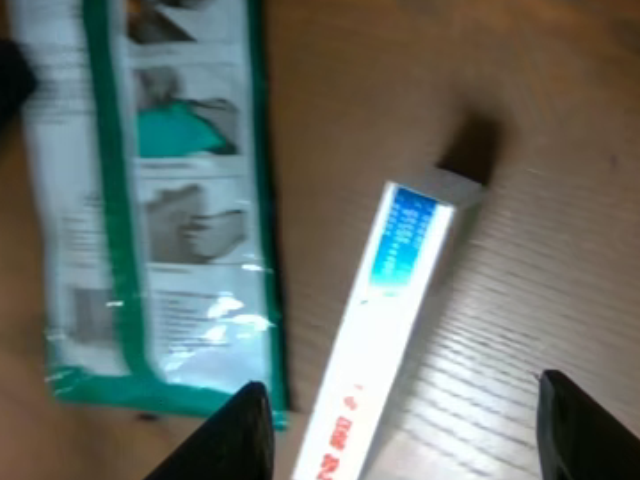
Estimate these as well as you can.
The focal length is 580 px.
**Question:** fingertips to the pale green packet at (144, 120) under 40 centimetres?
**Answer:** yes

